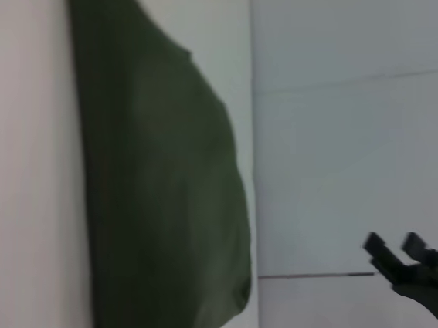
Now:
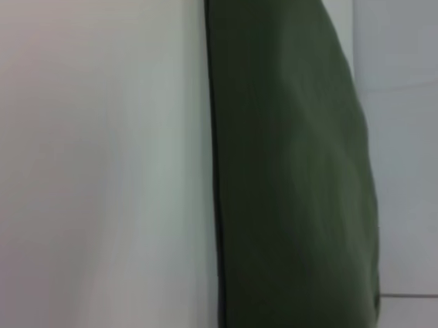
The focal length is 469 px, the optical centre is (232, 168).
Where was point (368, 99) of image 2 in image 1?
[264, 100]
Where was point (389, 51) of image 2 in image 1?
[283, 56]
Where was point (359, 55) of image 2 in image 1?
[257, 59]
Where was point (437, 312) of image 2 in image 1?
[318, 289]
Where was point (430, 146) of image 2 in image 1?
[315, 143]
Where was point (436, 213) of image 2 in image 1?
[319, 202]
